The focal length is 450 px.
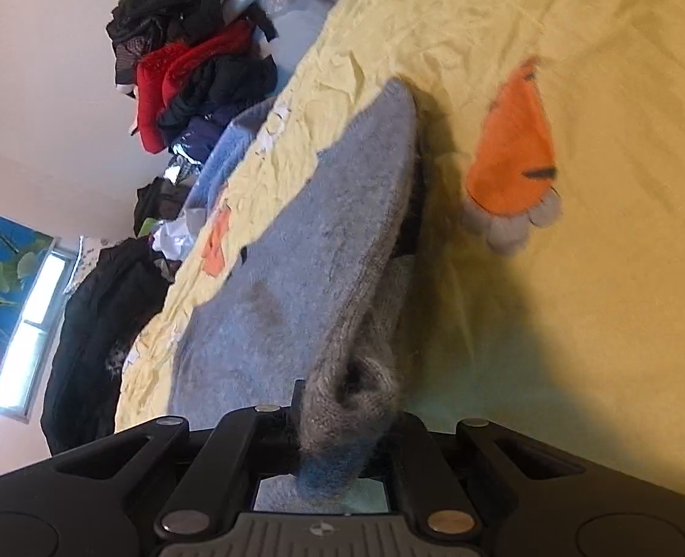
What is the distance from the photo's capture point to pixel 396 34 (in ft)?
1.123

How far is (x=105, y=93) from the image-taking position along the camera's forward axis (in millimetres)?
2272

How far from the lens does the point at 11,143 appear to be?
2421mm

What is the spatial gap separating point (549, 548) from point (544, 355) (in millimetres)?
100

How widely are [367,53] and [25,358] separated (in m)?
2.465

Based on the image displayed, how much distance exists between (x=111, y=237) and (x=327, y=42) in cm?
269.2

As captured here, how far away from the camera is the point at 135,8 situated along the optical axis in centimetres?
155.6

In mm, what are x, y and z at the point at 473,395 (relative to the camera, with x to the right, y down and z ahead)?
(50, 44, 161)

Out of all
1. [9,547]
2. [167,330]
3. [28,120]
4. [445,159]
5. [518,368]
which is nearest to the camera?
[9,547]

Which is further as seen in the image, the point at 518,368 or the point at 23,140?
the point at 23,140

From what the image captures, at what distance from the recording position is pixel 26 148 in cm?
247.9

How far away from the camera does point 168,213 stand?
2.541m

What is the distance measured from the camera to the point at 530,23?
0.636 feet

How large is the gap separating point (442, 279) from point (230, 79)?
5.305 feet

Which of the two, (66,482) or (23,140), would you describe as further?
(23,140)

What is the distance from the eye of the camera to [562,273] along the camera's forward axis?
0.144 metres

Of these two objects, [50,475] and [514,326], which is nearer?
[50,475]

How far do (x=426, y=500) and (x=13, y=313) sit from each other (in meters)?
2.747

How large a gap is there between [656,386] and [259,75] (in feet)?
5.808

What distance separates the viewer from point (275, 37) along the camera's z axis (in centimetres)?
162.0

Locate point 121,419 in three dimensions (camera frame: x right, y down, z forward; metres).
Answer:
(-0.437, 0.280, 0.790)

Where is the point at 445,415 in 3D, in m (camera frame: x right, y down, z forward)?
(0.041, 0.053, 0.169)

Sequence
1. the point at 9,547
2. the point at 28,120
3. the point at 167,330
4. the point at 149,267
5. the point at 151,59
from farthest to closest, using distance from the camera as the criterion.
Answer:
the point at 28,120 > the point at 151,59 > the point at 149,267 > the point at 167,330 > the point at 9,547
